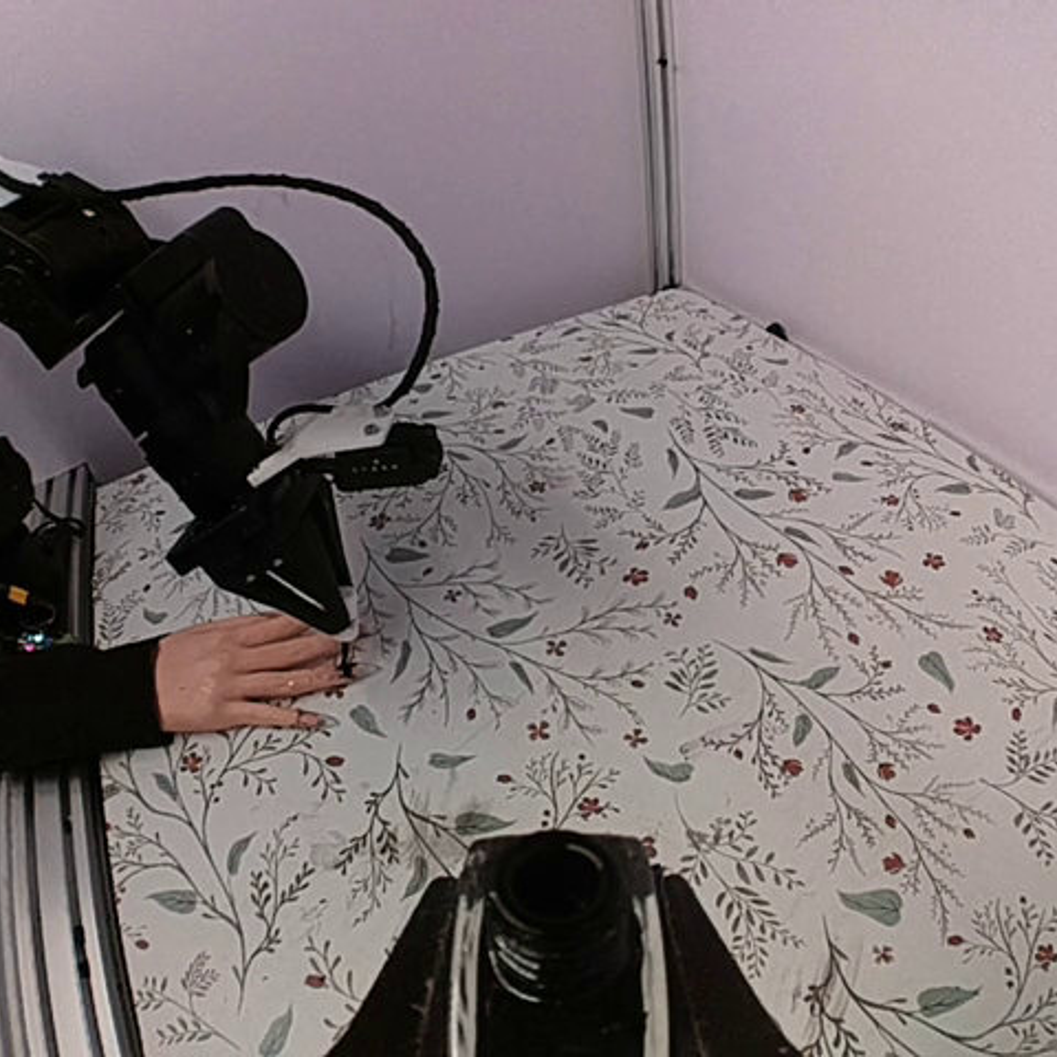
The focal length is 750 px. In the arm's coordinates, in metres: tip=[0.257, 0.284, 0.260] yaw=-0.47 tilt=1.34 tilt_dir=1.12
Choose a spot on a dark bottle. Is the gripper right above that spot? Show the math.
Dark bottle: at (562, 947)
Spot straight below the gripper: below the picture
Offset right in the picture ≈ 0.002 m
Offset up in the picture ≈ -0.015 m (measured in the arm's xy plane; from this camera angle, the point appears above the landing spot)
Picture right, in the arm's axes = (cos(yaw), sin(yaw)) = (cos(-0.47), sin(-0.47)) = (0.892, -0.453)
Picture up, in the arm's axes = (-sin(yaw), cos(yaw)) = (0.453, 0.892)
Move = offset right · picture right + offset up · picture up = 0.002 · (0.892, -0.453) + (-0.015) · (0.453, 0.892) = (-0.005, -0.014) m
Target = tip + move = (0.257, 0.284) + (-0.005, -0.014) = (0.252, 0.270) m
Length of the move = √((-0.005)² + (-0.014)²) = 0.015 m
Lined up (within 0.02 m)? 0.015 < 0.02, so yes
